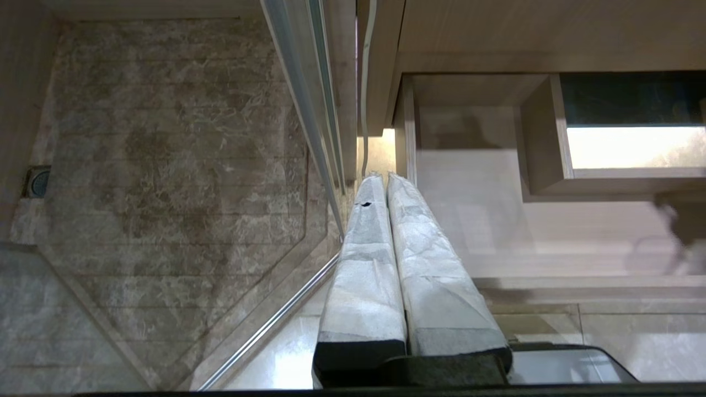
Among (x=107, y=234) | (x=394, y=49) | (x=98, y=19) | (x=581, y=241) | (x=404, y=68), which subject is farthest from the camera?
(x=98, y=19)

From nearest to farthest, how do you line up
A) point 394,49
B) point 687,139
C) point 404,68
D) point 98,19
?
point 394,49 < point 404,68 < point 687,139 < point 98,19

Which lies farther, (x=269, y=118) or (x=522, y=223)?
(x=269, y=118)

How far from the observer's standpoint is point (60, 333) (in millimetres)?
899

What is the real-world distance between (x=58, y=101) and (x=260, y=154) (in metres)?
0.645

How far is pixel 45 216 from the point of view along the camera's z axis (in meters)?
0.978

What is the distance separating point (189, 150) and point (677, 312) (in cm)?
136.1

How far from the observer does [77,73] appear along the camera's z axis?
1.091 meters

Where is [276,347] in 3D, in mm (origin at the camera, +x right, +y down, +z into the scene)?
(-183, 351, 888)

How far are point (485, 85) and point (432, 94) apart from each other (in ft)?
0.324

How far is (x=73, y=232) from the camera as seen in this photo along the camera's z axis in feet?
3.145

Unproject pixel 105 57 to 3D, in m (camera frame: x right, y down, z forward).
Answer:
(-0.756, -0.462, 1.101)

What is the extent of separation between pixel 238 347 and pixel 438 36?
0.784 meters

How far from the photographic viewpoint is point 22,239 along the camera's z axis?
3.199 ft

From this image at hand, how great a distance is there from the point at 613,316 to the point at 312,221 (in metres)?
0.811

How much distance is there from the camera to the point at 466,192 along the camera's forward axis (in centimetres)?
71.2

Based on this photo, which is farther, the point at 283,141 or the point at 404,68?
the point at 283,141

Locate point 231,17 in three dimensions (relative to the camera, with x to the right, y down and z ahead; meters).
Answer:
(-0.371, -0.591, 1.110)

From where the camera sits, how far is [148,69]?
1.082m

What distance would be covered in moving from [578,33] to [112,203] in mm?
1099

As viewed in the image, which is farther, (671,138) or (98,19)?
(98,19)

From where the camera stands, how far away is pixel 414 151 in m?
0.608

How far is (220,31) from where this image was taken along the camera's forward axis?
1.099 metres
